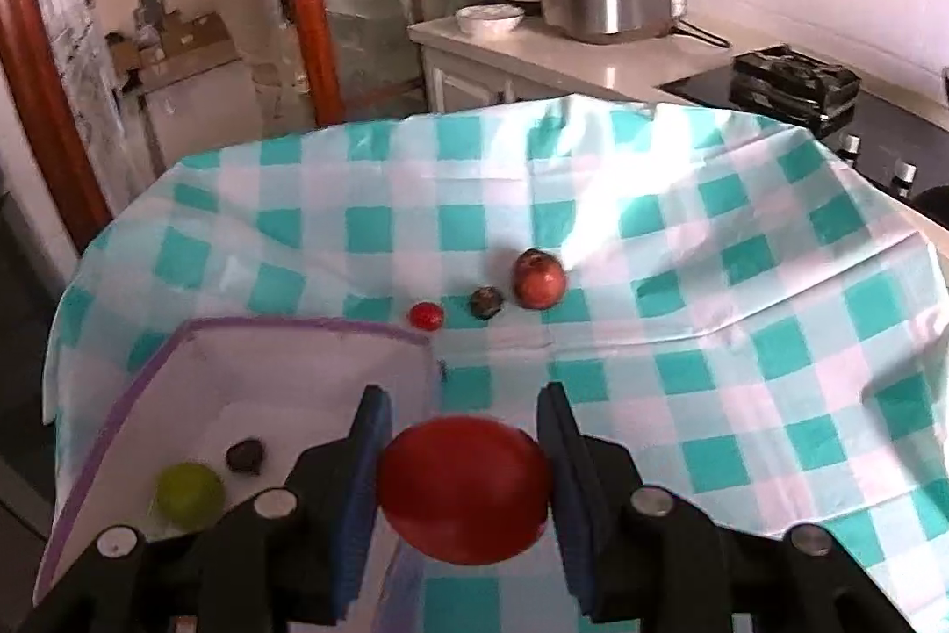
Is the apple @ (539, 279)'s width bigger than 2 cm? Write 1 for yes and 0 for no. 1
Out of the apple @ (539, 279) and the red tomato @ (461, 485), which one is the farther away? The apple.
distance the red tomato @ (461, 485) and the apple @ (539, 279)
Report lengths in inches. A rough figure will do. 19 in.
